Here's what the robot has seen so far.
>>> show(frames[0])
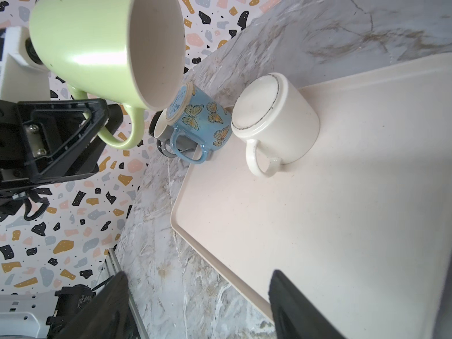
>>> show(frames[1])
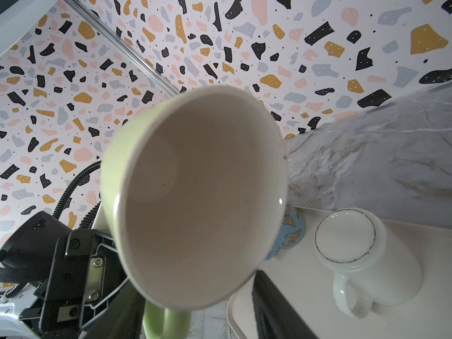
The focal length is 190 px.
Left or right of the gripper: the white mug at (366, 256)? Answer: right
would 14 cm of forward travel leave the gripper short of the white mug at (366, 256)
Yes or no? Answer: No
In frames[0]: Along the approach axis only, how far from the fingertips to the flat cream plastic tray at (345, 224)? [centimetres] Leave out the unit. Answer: 8.4
